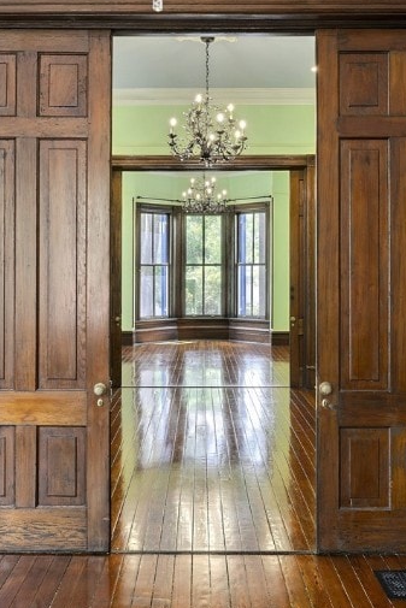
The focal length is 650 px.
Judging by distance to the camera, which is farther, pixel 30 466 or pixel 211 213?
pixel 211 213

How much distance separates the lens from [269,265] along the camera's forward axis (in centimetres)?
1289

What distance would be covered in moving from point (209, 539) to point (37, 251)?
75.0 inches

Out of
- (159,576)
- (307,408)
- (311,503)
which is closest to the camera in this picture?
(159,576)

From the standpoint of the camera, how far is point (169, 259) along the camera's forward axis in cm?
1389

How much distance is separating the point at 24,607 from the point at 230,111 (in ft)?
20.0

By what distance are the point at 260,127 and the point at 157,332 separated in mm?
6057

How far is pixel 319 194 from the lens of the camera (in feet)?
11.7

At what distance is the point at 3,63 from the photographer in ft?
11.7

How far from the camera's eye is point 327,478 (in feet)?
11.8

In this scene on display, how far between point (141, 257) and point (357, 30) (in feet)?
32.1

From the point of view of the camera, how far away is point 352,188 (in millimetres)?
3583

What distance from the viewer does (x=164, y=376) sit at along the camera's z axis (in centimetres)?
974

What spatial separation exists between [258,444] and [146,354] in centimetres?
630

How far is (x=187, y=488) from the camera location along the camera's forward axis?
4.71 m

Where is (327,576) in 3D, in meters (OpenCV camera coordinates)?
(0.62, 1.36, 3.34)

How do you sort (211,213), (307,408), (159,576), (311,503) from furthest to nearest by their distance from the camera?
1. (211,213)
2. (307,408)
3. (311,503)
4. (159,576)

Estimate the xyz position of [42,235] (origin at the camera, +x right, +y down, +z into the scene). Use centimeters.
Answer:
(-89, -38, 364)

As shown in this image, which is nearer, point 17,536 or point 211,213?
point 17,536

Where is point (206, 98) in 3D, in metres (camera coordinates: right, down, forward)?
(0.05, -2.56, 8.02)

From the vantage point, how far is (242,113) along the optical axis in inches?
340

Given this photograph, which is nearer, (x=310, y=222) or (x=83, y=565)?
(x=83, y=565)

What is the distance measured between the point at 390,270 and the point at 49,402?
202cm
